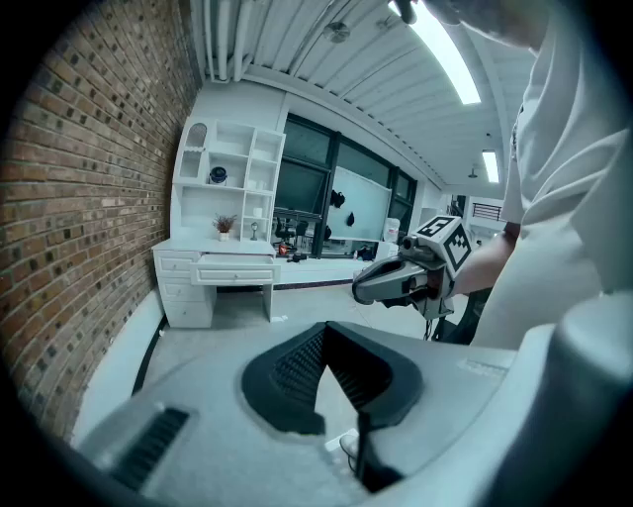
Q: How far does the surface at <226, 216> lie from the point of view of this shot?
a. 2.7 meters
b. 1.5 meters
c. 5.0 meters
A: b
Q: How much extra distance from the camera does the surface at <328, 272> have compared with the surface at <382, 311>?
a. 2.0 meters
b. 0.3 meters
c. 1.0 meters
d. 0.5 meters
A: d
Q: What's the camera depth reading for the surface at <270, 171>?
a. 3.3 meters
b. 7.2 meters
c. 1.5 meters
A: c
